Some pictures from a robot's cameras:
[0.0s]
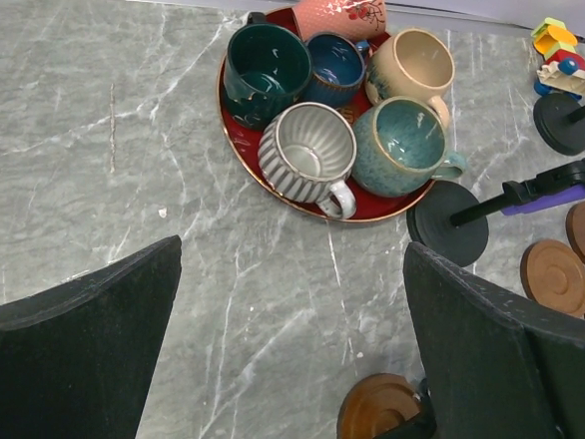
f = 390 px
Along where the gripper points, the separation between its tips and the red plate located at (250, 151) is 0.243 metres.
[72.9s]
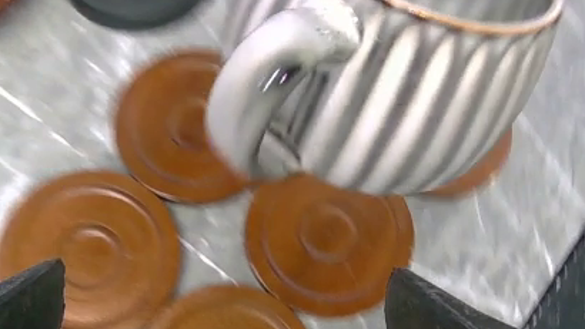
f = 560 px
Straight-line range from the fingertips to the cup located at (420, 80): 0.072 metres.
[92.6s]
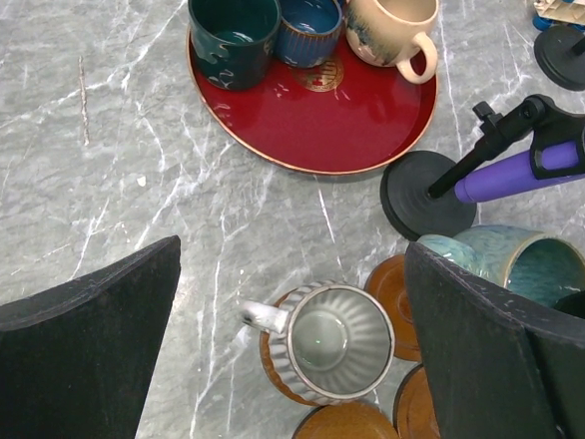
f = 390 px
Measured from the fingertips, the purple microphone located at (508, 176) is 0.271 metres away.
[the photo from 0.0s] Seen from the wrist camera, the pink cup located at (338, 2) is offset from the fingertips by 0.038 metres right.
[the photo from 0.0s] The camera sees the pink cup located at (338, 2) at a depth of 0.458 metres.
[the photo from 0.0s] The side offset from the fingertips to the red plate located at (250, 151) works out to 0.061 metres left.
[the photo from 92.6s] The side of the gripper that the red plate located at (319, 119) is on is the right.
